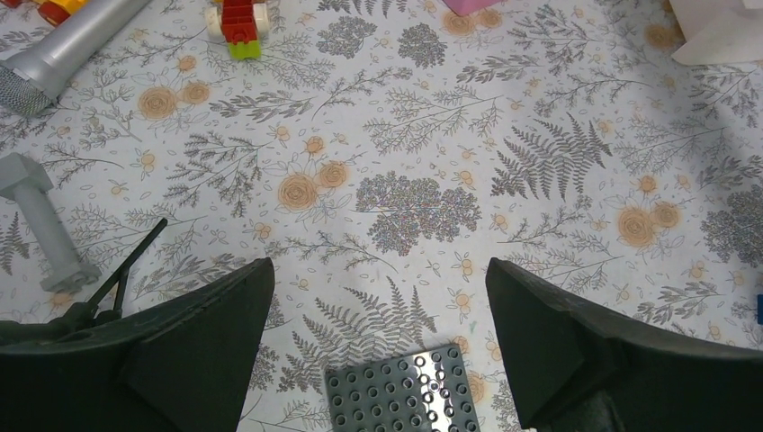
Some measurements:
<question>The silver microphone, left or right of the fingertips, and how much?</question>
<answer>0.330 meters left</answer>
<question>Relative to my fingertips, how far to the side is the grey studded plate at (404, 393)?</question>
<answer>0.021 meters right</answer>
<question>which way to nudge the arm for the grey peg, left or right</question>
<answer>left</answer>
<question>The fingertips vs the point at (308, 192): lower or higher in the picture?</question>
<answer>lower</answer>
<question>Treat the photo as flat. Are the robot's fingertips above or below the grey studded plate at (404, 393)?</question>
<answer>above</answer>
